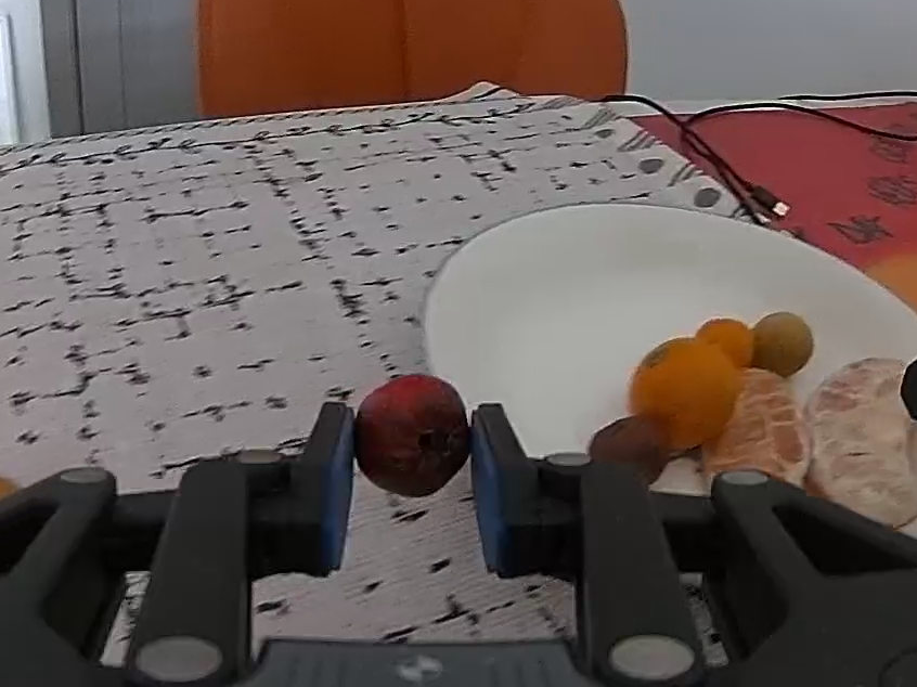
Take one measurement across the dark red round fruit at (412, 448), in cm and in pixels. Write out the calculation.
Physical size ≈ 2.2 cm
Opposite edges: (412, 374), (412, 497)
Apparent size = 497 − 374 = 123 px
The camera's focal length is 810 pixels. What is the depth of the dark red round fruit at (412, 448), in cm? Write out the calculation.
Depth = focal length × physical size ÷ apparent size = 810 × 2.2 ÷ 123 = 14.5 cm
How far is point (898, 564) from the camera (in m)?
0.070
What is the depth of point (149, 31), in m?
1.588
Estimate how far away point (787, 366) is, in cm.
28.8
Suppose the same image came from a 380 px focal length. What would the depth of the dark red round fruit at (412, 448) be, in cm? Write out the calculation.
Depth = focal length × physical size ÷ apparent size = 380 × 2.2 ÷ 123 = 6.8 cm
